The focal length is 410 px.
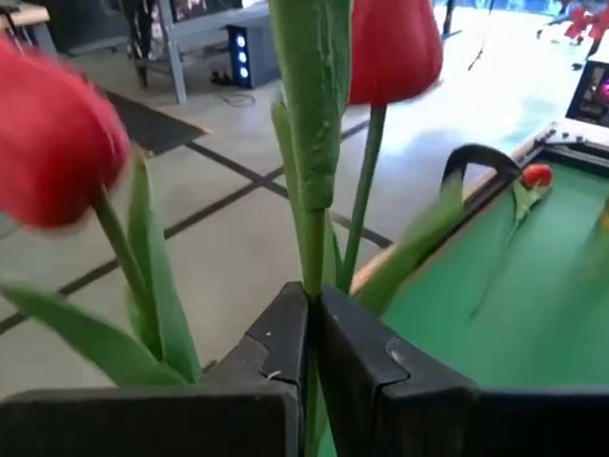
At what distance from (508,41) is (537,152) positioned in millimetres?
4153

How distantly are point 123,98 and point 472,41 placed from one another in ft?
11.11

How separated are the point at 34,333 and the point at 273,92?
100.67 inches

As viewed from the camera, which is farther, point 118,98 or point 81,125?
point 118,98

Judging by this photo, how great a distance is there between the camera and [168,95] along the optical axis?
340.7 cm

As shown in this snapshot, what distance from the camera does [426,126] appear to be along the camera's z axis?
2.83m

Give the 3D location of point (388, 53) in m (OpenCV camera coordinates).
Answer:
(0.020, -0.043, 0.103)

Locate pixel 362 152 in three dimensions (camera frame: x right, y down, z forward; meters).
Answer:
(0.343, -0.456, 2.529)

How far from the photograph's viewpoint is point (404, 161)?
2459mm

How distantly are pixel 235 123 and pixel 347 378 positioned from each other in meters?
2.98

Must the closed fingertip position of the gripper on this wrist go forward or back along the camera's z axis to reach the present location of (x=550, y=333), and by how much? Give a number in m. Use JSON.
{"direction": "forward", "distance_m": 0.310}

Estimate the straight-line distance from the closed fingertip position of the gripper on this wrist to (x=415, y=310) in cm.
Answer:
35.9

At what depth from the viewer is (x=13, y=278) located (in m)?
1.70

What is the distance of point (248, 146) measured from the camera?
2630 millimetres

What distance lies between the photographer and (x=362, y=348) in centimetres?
7.0

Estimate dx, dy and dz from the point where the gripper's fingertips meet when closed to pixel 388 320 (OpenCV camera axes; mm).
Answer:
(85, 75, 323)

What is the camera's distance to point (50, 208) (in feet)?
0.30

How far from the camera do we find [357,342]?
7.3 cm

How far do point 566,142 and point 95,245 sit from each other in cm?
184.9

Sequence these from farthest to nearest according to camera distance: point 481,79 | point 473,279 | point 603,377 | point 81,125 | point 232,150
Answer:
point 481,79
point 232,150
point 473,279
point 603,377
point 81,125

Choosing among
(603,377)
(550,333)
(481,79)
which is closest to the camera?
(603,377)

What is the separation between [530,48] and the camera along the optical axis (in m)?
3.97

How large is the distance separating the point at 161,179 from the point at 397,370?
243.5 cm

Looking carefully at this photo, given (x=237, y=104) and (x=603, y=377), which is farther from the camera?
(x=237, y=104)

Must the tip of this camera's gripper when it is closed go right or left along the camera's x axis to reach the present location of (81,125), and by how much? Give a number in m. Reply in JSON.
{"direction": "left", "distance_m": 0.051}

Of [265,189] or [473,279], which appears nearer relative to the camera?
[473,279]

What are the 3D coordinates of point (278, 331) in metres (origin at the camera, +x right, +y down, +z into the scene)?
(-0.005, 0.019, 0.076)
